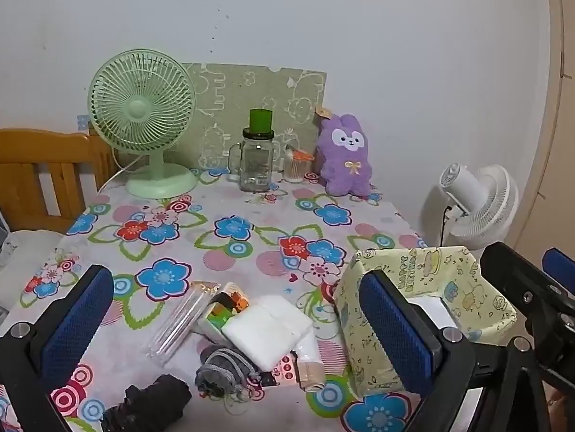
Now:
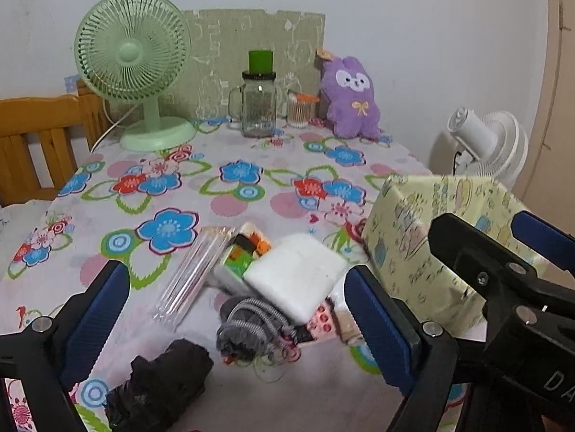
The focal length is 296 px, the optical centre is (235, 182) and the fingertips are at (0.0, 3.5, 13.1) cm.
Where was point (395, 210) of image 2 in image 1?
[358, 282]
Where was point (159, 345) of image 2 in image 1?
[149, 377]
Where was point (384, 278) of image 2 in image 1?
[346, 337]
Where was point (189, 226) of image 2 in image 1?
[182, 276]
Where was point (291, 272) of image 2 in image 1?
[262, 328]
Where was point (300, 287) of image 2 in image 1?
[269, 342]
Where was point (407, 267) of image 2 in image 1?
[361, 332]
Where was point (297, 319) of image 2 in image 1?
[262, 367]
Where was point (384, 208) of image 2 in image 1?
[350, 279]
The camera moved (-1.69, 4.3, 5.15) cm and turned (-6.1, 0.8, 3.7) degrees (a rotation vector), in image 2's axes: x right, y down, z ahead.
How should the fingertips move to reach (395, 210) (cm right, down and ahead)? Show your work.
Match in image 1: (358, 282)
Lens distortion: too large to triangulate
Depth by eye ≈ 25.4 cm
Right of the camera ≈ 15.5 cm
Down from the camera ≈ 2.7 cm
From the fingertips = (right, down, depth) - fingertips = (15.5, 2.7, 25.4) - (0.0, 3.5, 13.1) = (15.5, -0.8, 12.3) cm
Between the fingers? no
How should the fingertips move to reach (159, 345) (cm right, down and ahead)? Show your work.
Match in image 1: (149, 377)
Lens distortion: too large to triangulate
Depth by eye ≈ 23.1 cm
Right of the camera ≈ -6.9 cm
Down from the camera ≈ 14.6 cm
From the fingertips = (right, down, depth) - fingertips = (-6.9, 14.6, 23.1) - (0.0, 3.5, 13.1) = (-6.9, 11.1, 10.0) cm
Between the fingers? no
